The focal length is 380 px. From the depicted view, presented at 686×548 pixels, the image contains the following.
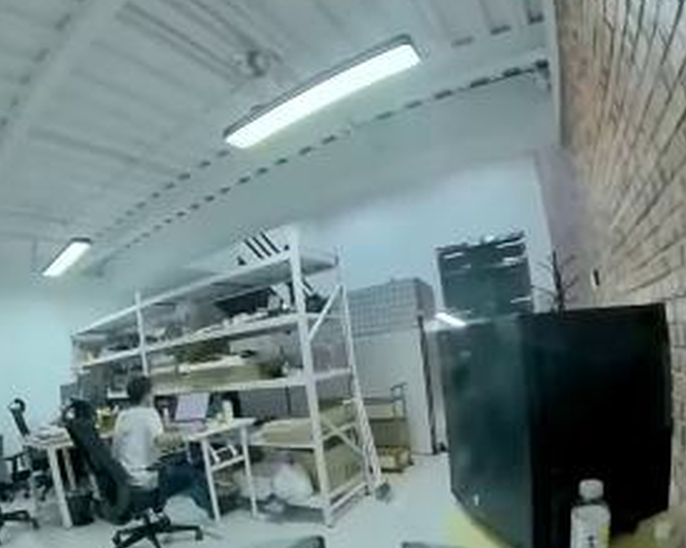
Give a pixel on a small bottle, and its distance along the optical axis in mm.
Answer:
(594,534), 464 mm

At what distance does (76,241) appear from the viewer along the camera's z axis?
127.95 inches

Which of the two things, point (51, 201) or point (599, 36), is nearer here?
point (599, 36)

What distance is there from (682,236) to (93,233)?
5.00m

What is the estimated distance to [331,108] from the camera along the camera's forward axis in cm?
278.0

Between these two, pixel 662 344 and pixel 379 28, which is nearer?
pixel 662 344

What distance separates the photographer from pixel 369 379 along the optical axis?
3.72 meters

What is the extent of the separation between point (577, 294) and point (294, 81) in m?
2.67

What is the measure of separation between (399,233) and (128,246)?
3204 millimetres

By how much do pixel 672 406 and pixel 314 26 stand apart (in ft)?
7.67

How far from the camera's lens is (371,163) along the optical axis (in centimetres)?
305.8

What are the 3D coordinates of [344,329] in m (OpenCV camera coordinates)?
(0.009, 0.429, 2.940)

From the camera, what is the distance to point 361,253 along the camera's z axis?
427.9 centimetres

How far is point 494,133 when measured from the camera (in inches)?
100.47

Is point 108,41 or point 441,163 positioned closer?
point 108,41

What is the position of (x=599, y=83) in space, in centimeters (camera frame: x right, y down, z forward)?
(82.0, -66.0, 107.1)

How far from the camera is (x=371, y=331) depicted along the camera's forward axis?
152.21 inches

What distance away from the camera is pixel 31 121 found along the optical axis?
1974mm
